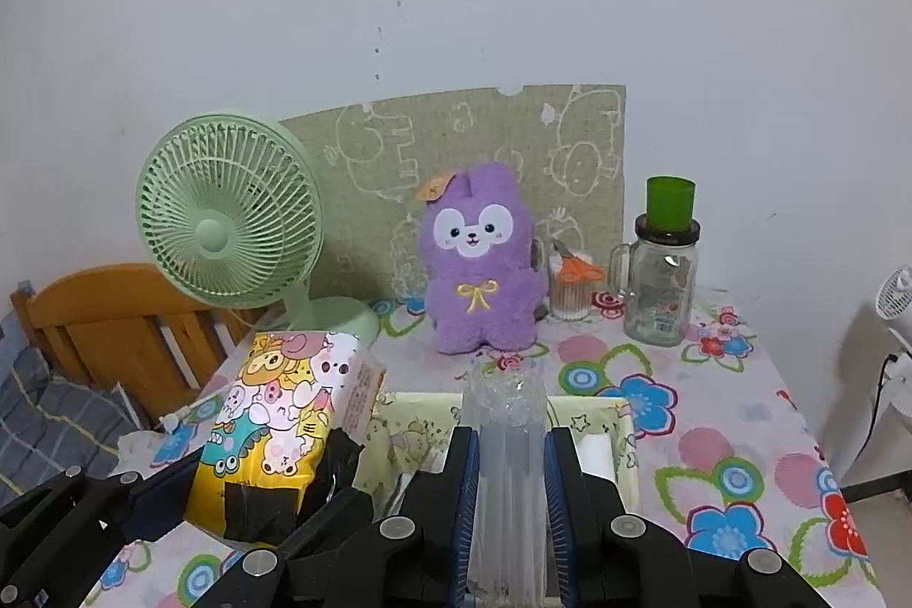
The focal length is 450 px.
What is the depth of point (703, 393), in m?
0.423
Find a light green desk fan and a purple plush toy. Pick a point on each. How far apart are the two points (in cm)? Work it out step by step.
Light green desk fan: at (228, 200), depth ≈ 33.1 cm
Purple plush toy: at (486, 292), depth ≈ 48.1 cm
Difference across the image ≈ 23.8 cm
Depth difference = 48.1 − 33.1 = 15.0 cm
Total distance = √(difference across the image² + depth difference²) = √(23.8² + 15.0²) = 28.1 cm
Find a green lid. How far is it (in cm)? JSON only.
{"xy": [667, 193], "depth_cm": 41.1}
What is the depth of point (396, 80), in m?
0.472
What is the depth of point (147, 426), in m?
0.758
